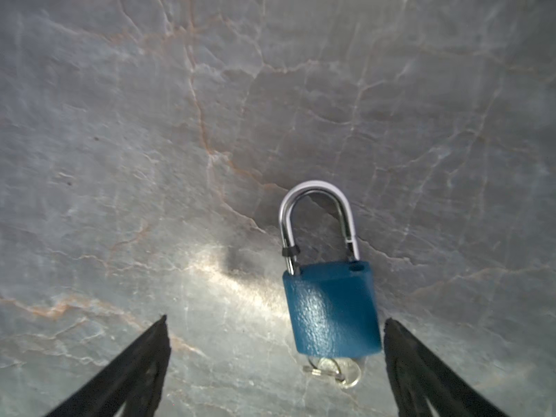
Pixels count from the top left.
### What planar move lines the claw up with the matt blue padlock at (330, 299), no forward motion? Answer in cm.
2.4cm to the right and 1.1cm up to line up with the matt blue padlock.

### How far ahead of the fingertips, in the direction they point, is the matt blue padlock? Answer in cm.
Looks like 0.7cm.

